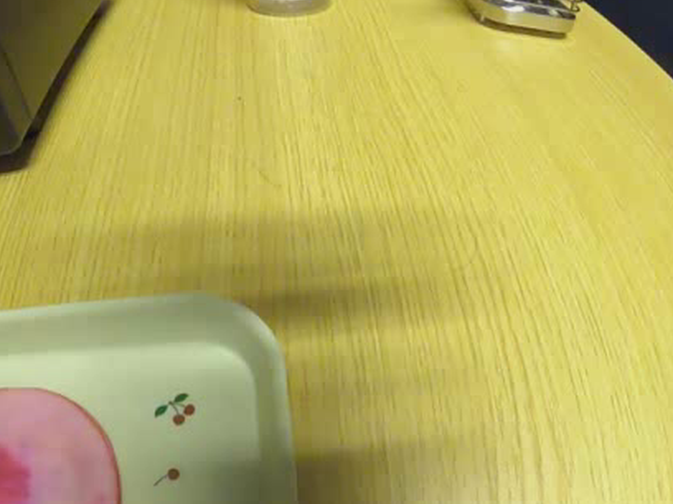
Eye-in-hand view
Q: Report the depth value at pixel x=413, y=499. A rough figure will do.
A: 151 mm
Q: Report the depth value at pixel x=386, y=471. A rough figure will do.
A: 156 mm
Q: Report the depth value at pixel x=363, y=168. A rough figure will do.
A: 245 mm
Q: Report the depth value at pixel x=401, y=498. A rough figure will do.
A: 151 mm
